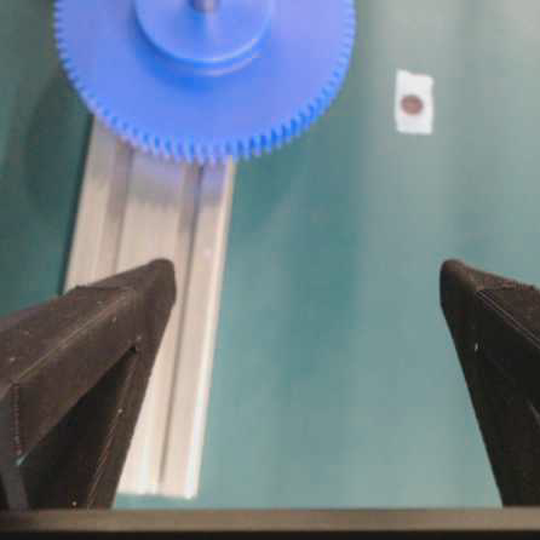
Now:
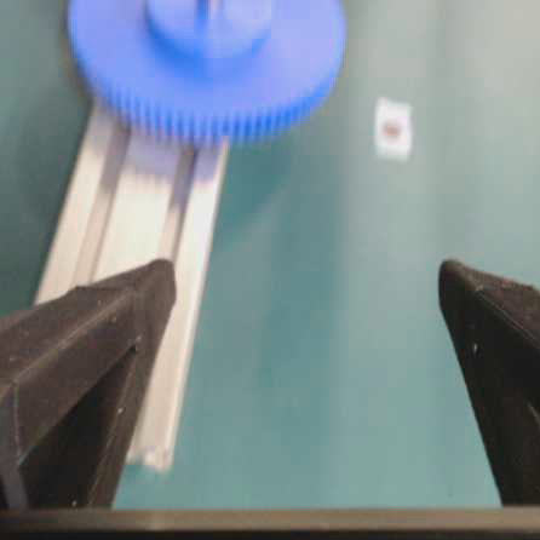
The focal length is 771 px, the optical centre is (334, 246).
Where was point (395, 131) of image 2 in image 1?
[415, 106]
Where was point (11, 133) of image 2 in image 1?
[16, 146]
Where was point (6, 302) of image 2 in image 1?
hidden
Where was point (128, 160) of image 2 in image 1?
[134, 183]
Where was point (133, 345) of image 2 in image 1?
on the gripper
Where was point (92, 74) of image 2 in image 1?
[86, 104]
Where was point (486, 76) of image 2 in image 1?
[515, 29]
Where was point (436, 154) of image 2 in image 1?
[458, 132]
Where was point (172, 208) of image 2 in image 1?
[182, 232]
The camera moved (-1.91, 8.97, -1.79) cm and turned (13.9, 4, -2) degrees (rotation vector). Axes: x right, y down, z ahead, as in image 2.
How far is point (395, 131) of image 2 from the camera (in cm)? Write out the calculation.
Match in image 1: (415, 106)
Lens distortion: small
Without the rotation = (415, 106) rotated by (-13.9, -4, 2) degrees = (361, 297)
Shift in y = 297 - 131 = 166 px
Pixels from centre = 297 - 246 = 51 px
Depth = (focal length * move down - pixels from centre * move ahead) / shift = (771 * 8.97 - 51 * (-1.79)) / 166 = (6915.87 - (-91.29)) / 166 = 7007.16 / 166 = 42.2 cm
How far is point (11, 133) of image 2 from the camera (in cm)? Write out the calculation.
Match in image 1: (16, 146)
Lens distortion: small
Without the rotation = (16, 146) rotated by (-13.9, -4, 2) degrees = (-47, 321)
Shift in y = 321 - 133 = 188 px
Pixels from centre = 321 - 246 = 75 px
Depth = (focal length * move down - pixels from centre * move ahead) / shift = (771 * 8.97 - 75 * (-1.79)) / 188 = (6915.87 - (-134.25)) / 188 = 7050.12 / 188 = 37.5 cm
